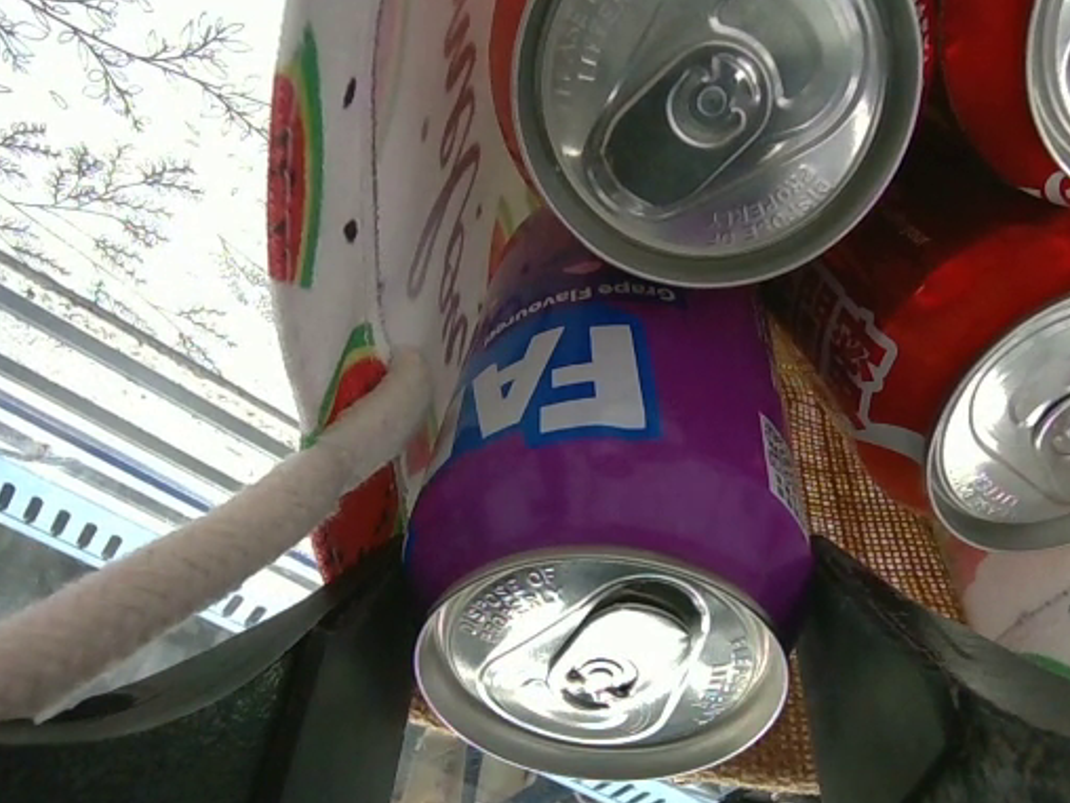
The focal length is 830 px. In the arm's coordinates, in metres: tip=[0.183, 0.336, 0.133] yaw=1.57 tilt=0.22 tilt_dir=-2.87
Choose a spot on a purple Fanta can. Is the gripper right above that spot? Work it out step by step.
Purple Fanta can: pixel (611, 551)
Going straight down, the gripper lands at: (608, 527)
Gap right in the image ~ 0.003 m
Gap up in the image ~ 0.031 m (measured parallel to the ground, though from here the point appears below the landing spot)
Image right, in the arm's axes = (cos(yaw), sin(yaw)) = (cos(1.57), sin(1.57)) = (0.001, 1.000)
Image up, in the arm's axes = (-sin(yaw), cos(yaw)) = (-1.000, 0.001)
Move = gap right * image right + gap up * image up = 0.003 * (0.001, 1.000) + 0.031 * (-1.000, 0.001) = (-0.031, 0.003) m
Target = tip + move = (0.183, 0.336) + (-0.031, 0.003) = (0.152, 0.339) m
Distance to move = sqrt((-0.031)**2 + 0.003**2) = 0.031 m
Lined up (within 0.02 m)? 0.031 >= 0.02, so no
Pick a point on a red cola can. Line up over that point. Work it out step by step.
Red cola can: pixel (1028, 371)
Going straight down, the gripper lands at: (608, 527)
Gap right in the image ~ 0.068 m
Gap up in the image ~ 0.032 m
Image right, in the arm's axes = (cos(yaw), sin(yaw)) = (cos(1.57), sin(1.57)) = (0.001, 1.000)
Image up, in the arm's axes = (-sin(yaw), cos(yaw)) = (-1.000, 0.001)
Move = gap right * image right + gap up * image up = 0.068 * (0.001, 1.000) + 0.032 * (-1.000, 0.001) = (-0.032, 0.068) m
Target = tip + move = (0.183, 0.336) + (-0.032, 0.068) = (0.151, 0.404) m
Distance to move = sqrt((-0.032)**2 + 0.068**2) = 0.075 m
Lined up before the move (within 0.02 m)? 0.075 >= 0.02, so no
